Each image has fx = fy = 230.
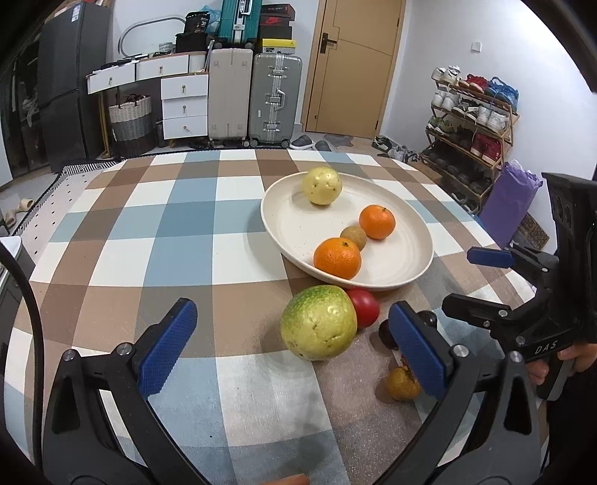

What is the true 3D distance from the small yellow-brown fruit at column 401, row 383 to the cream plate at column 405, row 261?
~15.1cm

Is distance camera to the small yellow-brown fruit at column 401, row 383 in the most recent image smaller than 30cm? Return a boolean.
True

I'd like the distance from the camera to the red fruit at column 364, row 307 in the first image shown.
Estimated at 17.9cm.

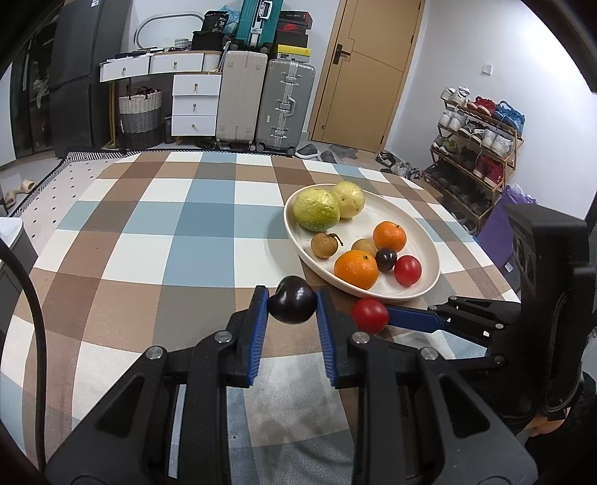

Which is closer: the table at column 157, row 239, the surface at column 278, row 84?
That would be the table at column 157, row 239.

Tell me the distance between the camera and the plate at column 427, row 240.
Depth: 28.5cm.

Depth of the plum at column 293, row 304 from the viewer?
11.3cm.

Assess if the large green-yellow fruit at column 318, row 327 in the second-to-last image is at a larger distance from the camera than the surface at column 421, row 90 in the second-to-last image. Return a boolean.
False

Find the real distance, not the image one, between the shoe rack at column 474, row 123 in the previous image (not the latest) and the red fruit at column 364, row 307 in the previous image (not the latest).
About 178.9cm apart.

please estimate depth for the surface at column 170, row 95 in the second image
It's 151.4cm away.

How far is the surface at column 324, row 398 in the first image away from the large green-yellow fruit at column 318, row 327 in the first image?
Approximately 6.5cm.

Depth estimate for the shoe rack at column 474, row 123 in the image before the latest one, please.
Around 111.6cm.

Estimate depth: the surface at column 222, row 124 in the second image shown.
About 167.1cm from the camera.

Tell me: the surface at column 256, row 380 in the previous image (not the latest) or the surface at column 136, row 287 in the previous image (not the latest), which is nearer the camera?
The surface at column 256, row 380 in the previous image (not the latest) is the nearer one.

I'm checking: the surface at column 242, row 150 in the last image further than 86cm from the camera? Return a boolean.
True

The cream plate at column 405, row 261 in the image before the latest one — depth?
Maybe 24.8cm.

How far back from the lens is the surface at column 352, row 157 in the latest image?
About 219.9cm.

